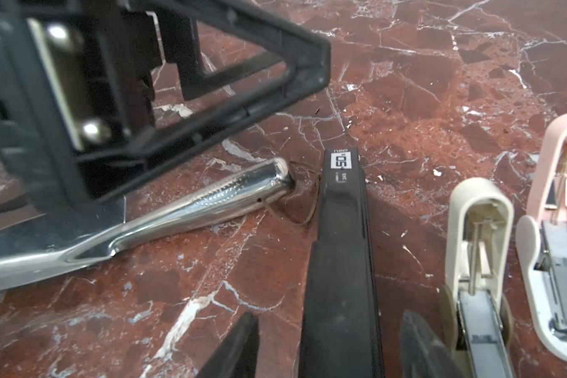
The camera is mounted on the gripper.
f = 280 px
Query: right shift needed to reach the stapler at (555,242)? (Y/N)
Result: Y
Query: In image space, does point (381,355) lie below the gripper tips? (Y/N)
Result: Y
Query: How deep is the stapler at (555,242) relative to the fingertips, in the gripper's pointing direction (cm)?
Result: 5.7 cm
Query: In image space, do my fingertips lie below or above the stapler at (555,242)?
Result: below
